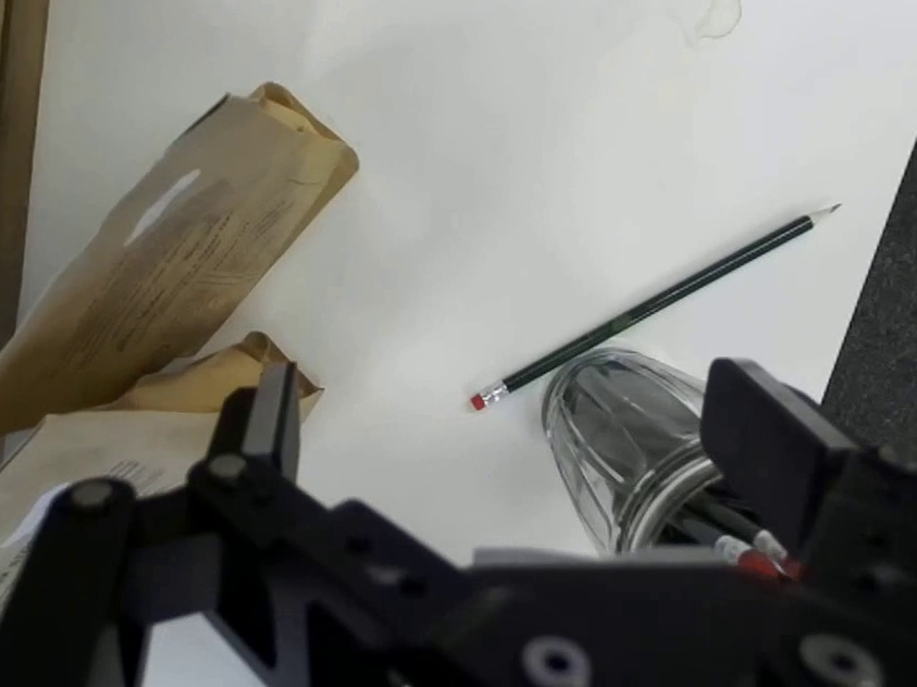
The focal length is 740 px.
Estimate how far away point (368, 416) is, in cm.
36.3
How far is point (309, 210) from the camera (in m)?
0.336
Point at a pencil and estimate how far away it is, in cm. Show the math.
Position in the image: (804, 223)
Edges: (472, 405), (838, 203)
Size in the image = √((838 - 472)² + (405 - 203)²) = 418 px
Real size ≈ 19.1 cm
Distance from the camera = focal length × real size / size in the image = 740 × 19.1 / 418 = 33.8 cm
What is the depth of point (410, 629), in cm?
7.7
